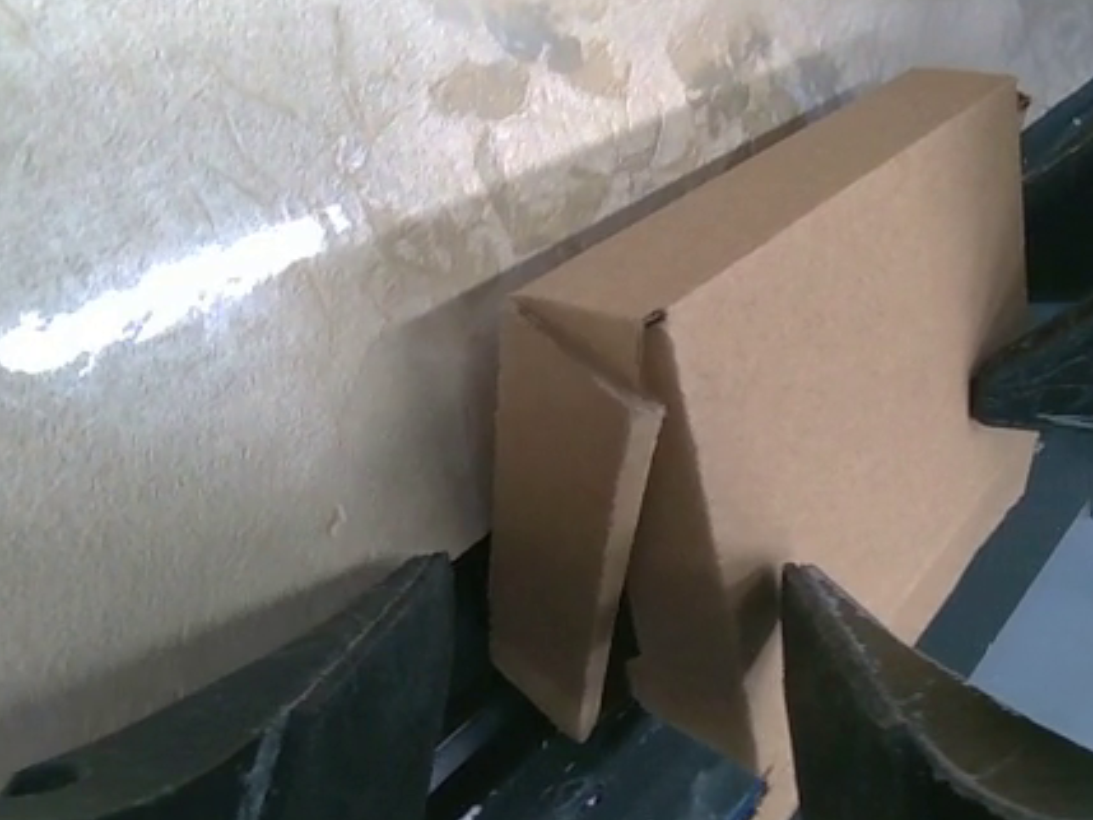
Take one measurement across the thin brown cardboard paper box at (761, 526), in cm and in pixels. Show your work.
True size ≈ 10.2 cm
Edge pixels: (761, 154), (761, 772)
Size in the image = 772 − 154 = 618 px
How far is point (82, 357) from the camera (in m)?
0.114
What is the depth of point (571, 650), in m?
0.151
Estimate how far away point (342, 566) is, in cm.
14.5
